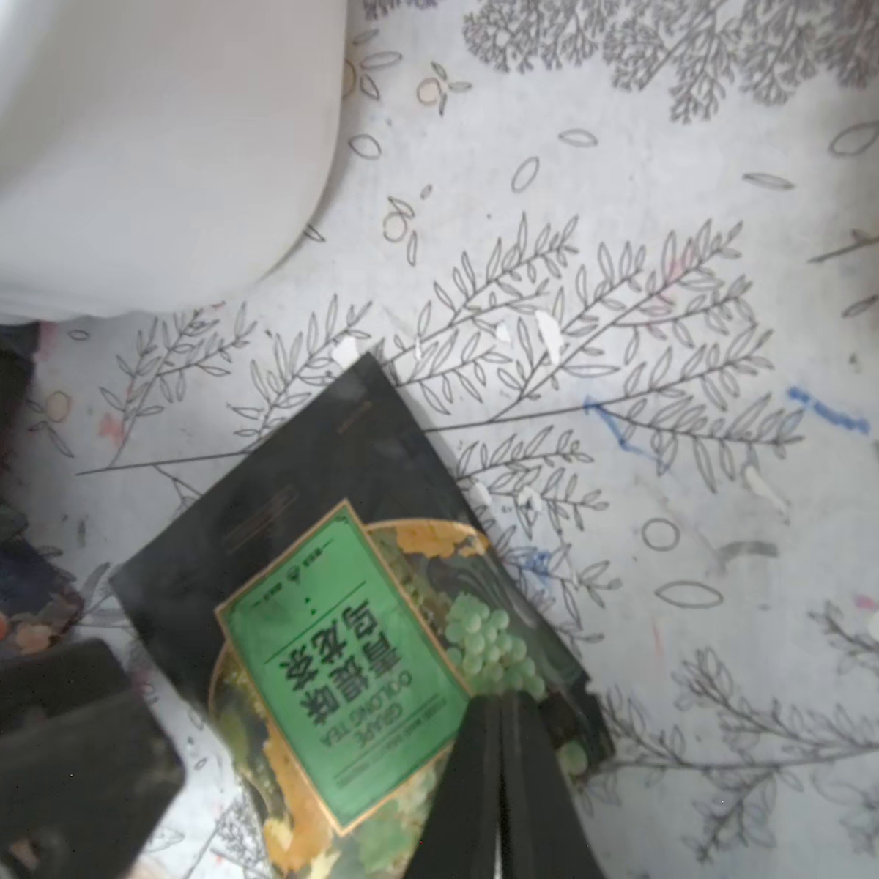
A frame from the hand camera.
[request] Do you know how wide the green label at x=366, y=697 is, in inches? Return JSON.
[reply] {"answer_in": 1.5}
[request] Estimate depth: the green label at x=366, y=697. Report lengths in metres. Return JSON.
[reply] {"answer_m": 0.102}
